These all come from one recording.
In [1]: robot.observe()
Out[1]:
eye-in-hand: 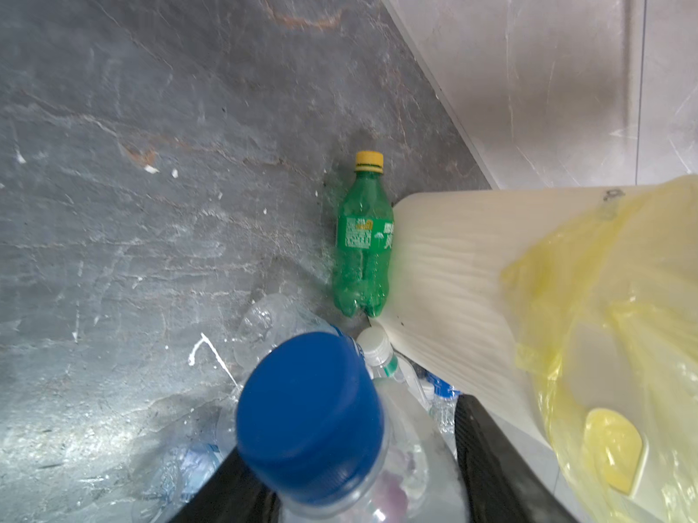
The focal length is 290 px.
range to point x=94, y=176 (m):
0.200
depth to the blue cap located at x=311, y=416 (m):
0.059
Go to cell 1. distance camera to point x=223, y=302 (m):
0.267
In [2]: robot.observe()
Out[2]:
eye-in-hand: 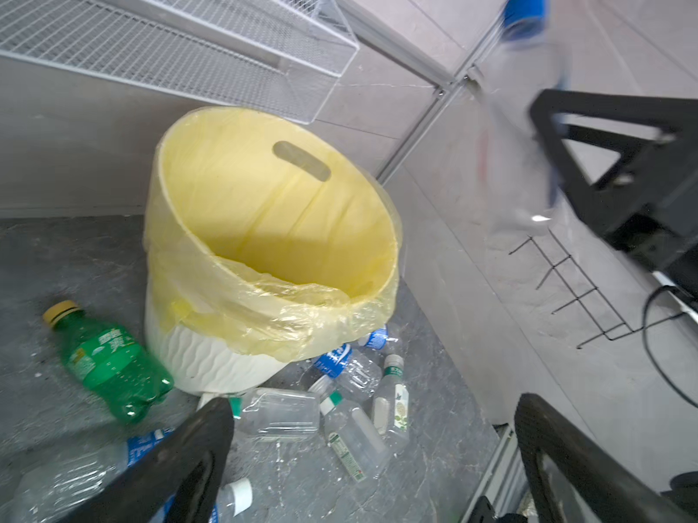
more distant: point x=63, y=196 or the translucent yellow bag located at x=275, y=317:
point x=63, y=196
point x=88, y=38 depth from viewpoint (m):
0.296
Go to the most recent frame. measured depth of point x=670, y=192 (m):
0.118
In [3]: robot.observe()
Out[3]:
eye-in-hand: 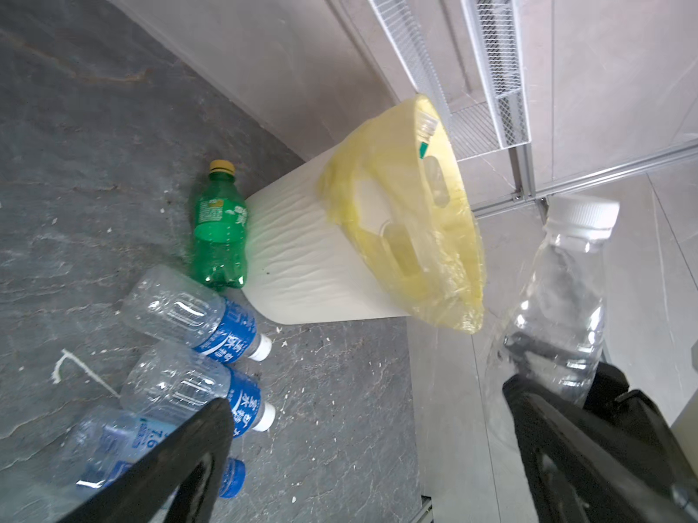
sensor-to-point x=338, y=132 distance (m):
0.597
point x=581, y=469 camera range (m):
0.063
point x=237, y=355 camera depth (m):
0.359
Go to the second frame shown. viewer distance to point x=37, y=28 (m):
0.269
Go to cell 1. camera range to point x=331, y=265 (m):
0.335
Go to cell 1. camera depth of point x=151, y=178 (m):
0.218
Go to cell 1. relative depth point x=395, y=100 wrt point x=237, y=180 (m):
0.101
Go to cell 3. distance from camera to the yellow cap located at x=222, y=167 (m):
0.402
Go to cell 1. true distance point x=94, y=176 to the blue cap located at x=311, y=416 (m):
0.223
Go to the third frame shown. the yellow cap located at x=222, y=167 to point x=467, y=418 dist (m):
0.820
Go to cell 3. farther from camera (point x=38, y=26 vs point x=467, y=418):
point x=467, y=418
